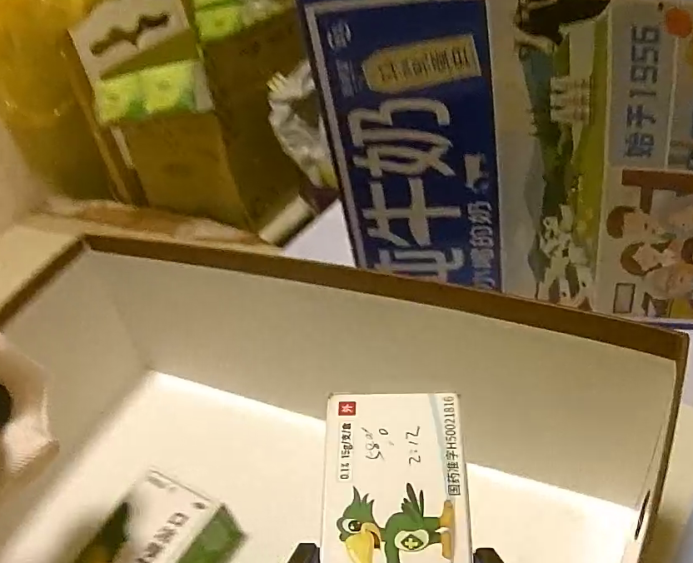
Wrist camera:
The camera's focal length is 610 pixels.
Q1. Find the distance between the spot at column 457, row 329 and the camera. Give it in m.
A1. Around 0.262 m

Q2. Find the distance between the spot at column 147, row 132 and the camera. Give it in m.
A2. Around 1.162 m

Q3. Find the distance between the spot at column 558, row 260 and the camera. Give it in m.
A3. Around 0.360 m

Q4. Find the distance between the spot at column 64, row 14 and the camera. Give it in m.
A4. Around 1.225 m

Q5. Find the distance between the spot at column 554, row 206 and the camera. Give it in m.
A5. Around 0.340 m

